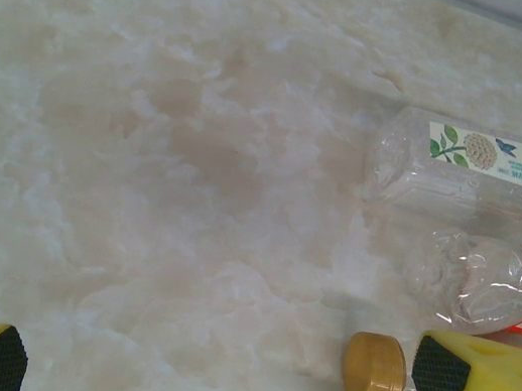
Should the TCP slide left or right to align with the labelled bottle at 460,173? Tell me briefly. I'd say right.
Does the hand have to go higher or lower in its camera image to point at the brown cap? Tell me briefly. Nudge it down.
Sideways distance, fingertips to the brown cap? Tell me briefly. 8.1 cm right or so.
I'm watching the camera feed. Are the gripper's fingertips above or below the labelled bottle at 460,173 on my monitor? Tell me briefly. The gripper's fingertips appear below the labelled bottle at 460,173 in the photo.
